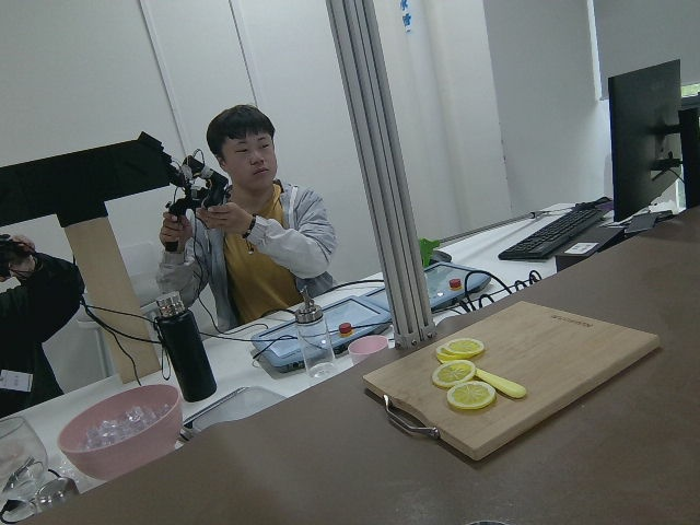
Between pixel 501,95 and pixel 194,277, how far is it in m?
1.77
Please report the distance between the lens and pixel 501,95. (Unit: m)
2.47
From the camera's point of view, how much farther is pixel 194,277 than pixel 584,468 in m?
1.00
Is pixel 89,135 at a shallower depth than pixel 123,282? (Y/N)
N
